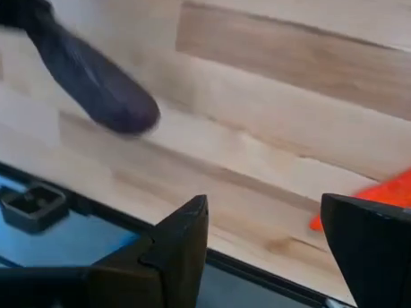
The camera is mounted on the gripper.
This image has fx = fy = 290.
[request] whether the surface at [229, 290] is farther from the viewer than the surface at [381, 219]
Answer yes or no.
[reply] Yes
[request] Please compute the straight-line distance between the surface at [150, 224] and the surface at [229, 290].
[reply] Around 114 mm, point to point.
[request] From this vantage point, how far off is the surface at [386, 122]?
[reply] It's roughly 202 mm from the lens.
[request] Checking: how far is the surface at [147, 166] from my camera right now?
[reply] Its depth is about 299 mm.
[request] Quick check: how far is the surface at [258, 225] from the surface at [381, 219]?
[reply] It comes to 213 mm.
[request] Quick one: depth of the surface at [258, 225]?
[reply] About 273 mm from the camera.
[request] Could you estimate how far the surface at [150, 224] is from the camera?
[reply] Maybe 324 mm.
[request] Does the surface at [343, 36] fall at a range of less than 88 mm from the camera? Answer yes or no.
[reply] No
